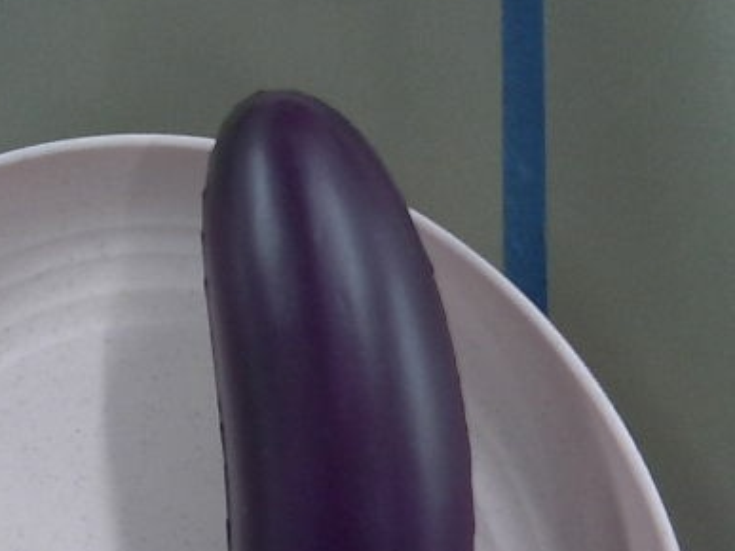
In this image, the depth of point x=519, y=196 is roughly 0.217m.
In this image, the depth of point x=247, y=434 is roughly 0.151m.
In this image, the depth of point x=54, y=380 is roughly 0.205m.
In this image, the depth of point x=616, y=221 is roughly 0.216m.
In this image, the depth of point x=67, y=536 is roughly 0.200m.
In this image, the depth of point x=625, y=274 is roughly 0.214m.
